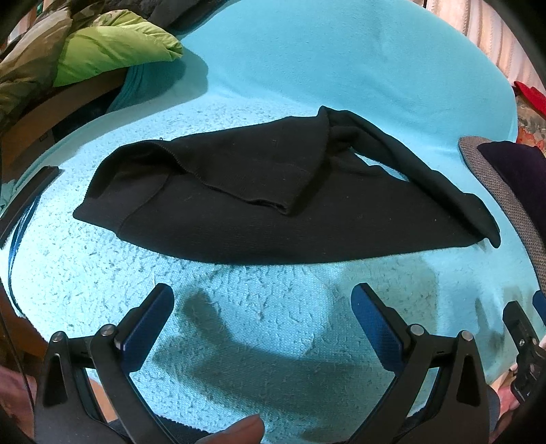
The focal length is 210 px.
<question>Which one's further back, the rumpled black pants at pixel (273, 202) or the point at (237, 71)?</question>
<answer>point at (237, 71)</answer>
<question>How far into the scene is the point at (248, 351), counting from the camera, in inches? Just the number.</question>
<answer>4.0</answer>
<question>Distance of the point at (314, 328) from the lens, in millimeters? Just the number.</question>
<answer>113</answer>
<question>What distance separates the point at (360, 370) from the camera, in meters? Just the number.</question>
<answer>0.095</answer>
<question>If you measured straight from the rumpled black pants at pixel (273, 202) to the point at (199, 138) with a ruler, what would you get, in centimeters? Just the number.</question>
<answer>9.6</answer>
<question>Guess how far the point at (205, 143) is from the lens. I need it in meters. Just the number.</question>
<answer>0.173</answer>
